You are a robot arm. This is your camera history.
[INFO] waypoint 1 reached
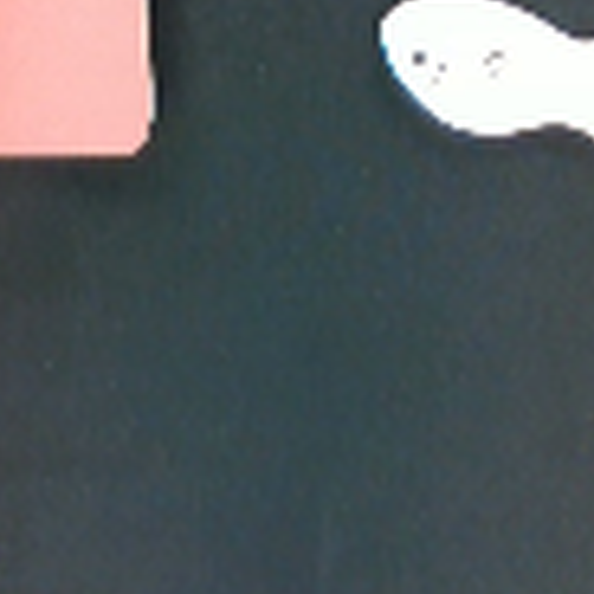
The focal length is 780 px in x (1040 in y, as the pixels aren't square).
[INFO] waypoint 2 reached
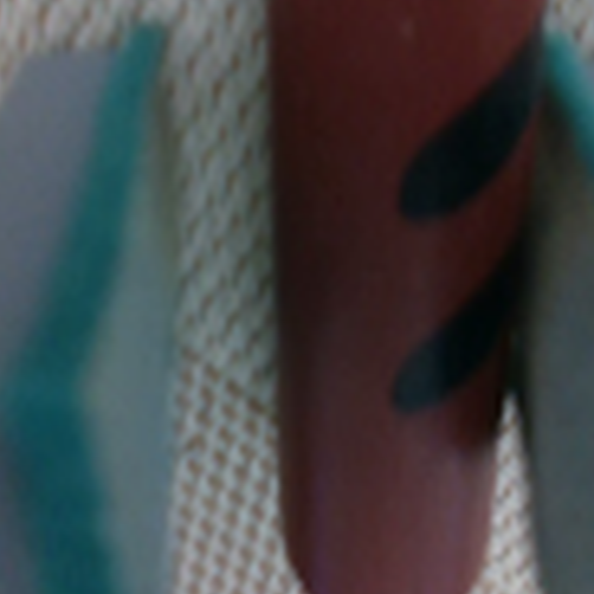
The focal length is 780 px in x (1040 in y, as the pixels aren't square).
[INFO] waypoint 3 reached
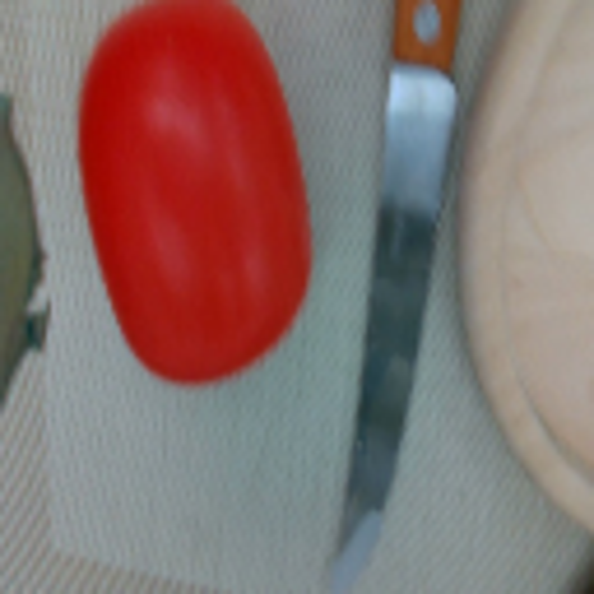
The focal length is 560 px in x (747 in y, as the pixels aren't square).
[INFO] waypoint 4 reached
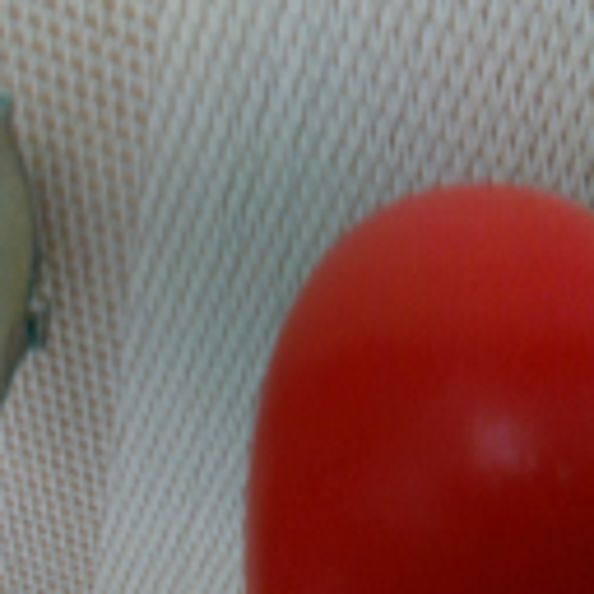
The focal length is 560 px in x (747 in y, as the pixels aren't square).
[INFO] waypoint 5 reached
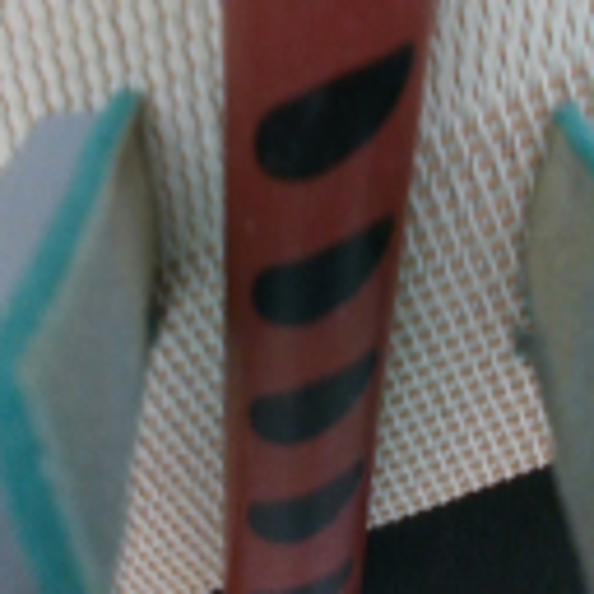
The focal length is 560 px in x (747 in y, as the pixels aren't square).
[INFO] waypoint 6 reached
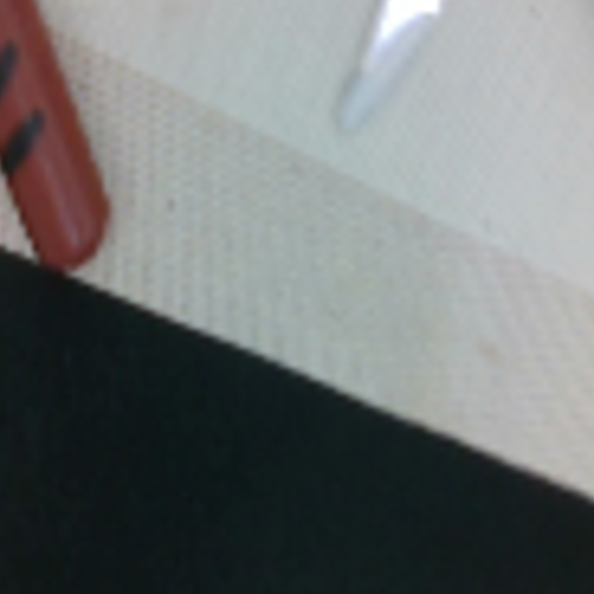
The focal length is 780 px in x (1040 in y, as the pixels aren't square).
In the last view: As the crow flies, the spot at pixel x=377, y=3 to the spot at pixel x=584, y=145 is 5.5 cm.
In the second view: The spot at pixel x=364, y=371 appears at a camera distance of 5.3 cm.
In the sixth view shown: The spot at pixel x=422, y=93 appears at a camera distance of 18.5 cm.
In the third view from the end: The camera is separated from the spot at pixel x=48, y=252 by 7.4 cm.
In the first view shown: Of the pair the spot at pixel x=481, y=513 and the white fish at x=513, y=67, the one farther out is the spot at pixel x=481, y=513.
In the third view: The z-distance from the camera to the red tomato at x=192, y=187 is 12.8 cm.
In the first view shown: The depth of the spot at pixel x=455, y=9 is 28.4 cm.
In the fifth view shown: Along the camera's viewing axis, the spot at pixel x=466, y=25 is 6.9 cm out.
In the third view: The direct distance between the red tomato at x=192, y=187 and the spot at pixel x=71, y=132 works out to 5.3 cm.
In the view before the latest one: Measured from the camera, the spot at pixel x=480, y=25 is 6.9 cm away.
